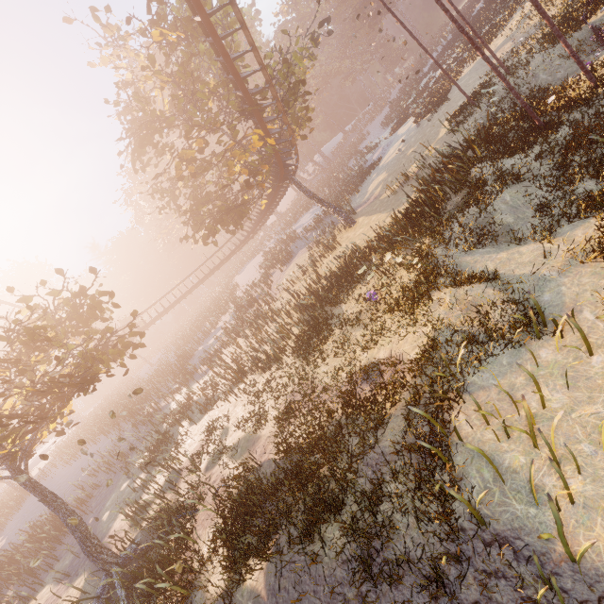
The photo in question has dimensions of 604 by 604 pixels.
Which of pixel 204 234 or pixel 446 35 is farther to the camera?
pixel 446 35

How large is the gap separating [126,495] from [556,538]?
64.4 feet

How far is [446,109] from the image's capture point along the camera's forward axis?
81.1 ft

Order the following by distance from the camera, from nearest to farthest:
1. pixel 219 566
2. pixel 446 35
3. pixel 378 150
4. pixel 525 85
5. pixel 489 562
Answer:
pixel 489 562 < pixel 219 566 < pixel 525 85 < pixel 378 150 < pixel 446 35

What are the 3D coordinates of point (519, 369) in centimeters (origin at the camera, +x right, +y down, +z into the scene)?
(523, 162, 726)

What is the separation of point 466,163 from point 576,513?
46.1 ft

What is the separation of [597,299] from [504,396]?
343 cm

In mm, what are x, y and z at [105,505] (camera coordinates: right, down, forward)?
(-11321, 11701, 17375)

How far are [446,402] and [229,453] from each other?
360 inches

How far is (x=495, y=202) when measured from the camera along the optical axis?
11359mm

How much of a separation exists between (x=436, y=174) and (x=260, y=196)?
44.4 feet

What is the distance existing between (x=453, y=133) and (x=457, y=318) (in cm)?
1594

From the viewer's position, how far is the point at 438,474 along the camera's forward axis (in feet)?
19.4

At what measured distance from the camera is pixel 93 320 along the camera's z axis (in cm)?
1275

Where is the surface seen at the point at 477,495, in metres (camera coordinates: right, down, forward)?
(3.23, 3.58, 5.57)

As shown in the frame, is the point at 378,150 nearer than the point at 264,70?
No

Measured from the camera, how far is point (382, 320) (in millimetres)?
12844

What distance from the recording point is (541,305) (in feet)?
27.0

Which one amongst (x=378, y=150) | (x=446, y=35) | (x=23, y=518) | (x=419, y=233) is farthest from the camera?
(x=446, y=35)

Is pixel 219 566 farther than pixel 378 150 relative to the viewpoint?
No

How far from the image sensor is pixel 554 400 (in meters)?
6.29

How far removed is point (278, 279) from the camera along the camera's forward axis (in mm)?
29156

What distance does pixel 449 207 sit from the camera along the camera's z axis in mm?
14508
